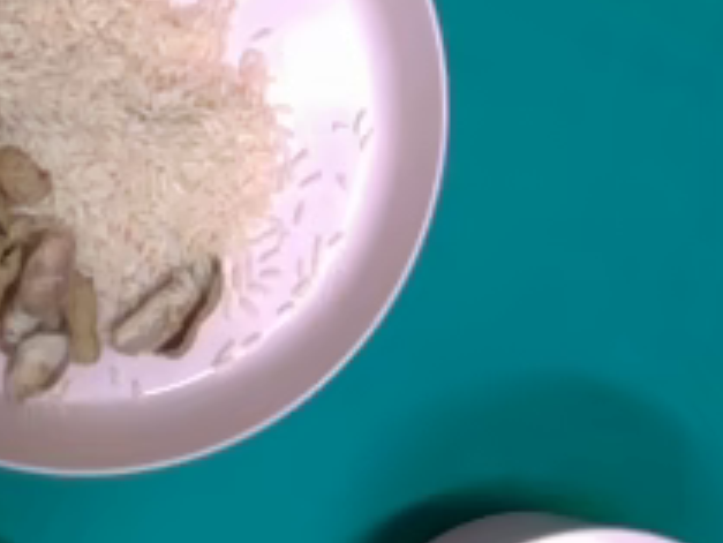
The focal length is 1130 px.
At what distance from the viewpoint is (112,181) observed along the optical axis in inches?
11.31

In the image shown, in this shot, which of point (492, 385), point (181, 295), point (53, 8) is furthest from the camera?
point (492, 385)

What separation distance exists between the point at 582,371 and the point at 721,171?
0.072 m

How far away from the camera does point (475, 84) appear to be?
333 millimetres

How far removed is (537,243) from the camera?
1.130 ft

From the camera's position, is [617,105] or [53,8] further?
[617,105]

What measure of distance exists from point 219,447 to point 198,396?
0.016m

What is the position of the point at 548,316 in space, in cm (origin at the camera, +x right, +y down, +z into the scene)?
(5.3, 1.3, 34.8)

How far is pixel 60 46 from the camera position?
280 millimetres

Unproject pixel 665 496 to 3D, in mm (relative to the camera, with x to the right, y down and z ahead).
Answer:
(90, 69, 368)

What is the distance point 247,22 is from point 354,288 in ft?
0.256

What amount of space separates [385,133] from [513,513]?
12.0 cm

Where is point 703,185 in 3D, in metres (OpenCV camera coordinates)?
(0.098, -0.025, 0.359)

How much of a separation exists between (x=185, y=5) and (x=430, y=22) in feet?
0.210

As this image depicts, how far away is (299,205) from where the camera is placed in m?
0.314

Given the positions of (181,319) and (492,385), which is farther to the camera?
(492,385)

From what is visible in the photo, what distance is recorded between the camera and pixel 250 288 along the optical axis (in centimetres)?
31.3

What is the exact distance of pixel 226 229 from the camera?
12.07 inches

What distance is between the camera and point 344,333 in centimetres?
31.2

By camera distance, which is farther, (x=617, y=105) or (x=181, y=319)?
(x=617, y=105)

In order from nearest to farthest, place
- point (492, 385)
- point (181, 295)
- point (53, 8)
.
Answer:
1. point (53, 8)
2. point (181, 295)
3. point (492, 385)

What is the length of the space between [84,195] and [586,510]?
182mm

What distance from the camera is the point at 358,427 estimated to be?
334mm
